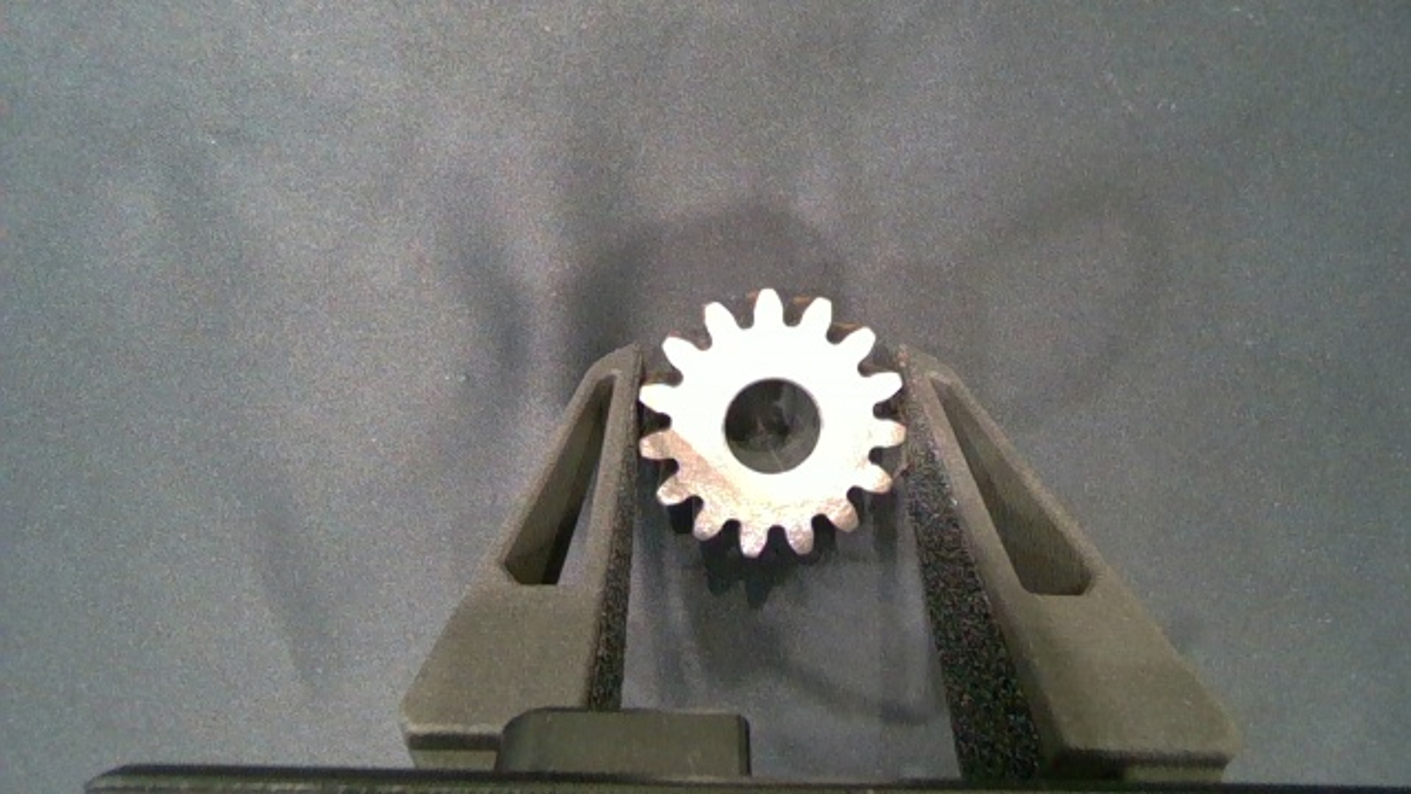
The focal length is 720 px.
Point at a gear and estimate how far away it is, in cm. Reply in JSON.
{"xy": [777, 362], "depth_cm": 11.6}
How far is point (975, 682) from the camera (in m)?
0.081
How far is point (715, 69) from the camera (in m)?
0.128
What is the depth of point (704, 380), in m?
0.116
